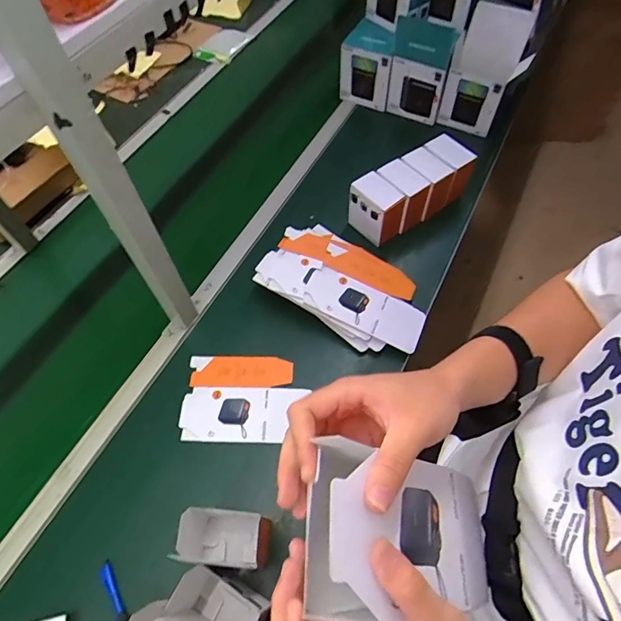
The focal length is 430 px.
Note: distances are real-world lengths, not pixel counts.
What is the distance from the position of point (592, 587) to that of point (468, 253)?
5.117ft

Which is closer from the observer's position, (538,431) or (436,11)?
(538,431)

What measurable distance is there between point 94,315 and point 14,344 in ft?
1.213

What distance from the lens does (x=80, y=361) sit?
748 millimetres

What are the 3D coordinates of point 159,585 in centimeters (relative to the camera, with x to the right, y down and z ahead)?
(-22.6, 41.3, 65.1)

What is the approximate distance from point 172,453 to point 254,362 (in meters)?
0.206

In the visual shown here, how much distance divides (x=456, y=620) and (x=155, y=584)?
0.562 m

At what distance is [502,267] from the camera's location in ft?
5.593

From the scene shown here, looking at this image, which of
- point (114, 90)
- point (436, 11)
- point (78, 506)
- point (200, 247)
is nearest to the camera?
point (78, 506)

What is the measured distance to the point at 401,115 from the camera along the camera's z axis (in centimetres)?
111.2

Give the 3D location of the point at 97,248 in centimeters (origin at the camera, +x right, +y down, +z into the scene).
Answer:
(-49.4, -14.3, 100.6)

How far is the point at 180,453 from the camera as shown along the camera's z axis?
2.390 feet

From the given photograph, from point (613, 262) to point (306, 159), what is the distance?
1.166 metres

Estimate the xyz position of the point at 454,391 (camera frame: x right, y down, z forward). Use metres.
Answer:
(0.108, 0.061, 0.327)

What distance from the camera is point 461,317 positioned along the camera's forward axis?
173.4cm

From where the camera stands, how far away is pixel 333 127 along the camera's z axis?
1263 mm

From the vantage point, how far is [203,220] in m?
2.093

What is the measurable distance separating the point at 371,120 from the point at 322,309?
0.654 metres

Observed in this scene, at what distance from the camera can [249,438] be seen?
73.2 cm

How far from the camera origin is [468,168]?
88.9 cm

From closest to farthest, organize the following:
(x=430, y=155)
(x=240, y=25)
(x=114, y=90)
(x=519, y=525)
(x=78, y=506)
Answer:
(x=519, y=525) < (x=78, y=506) < (x=430, y=155) < (x=114, y=90) < (x=240, y=25)

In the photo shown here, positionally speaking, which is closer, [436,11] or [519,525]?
[519,525]
